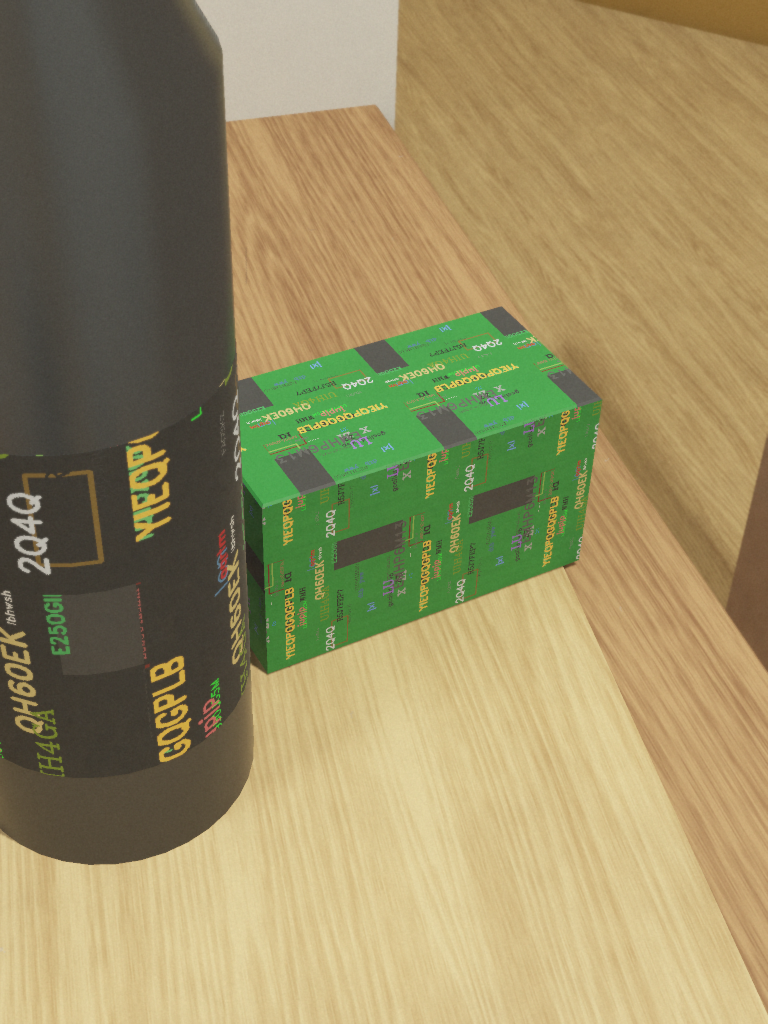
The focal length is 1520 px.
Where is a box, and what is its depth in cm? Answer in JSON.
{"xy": [408, 480], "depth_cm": 48.9}
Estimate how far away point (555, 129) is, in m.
2.425
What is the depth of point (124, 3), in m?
0.307
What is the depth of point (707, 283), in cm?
208.1
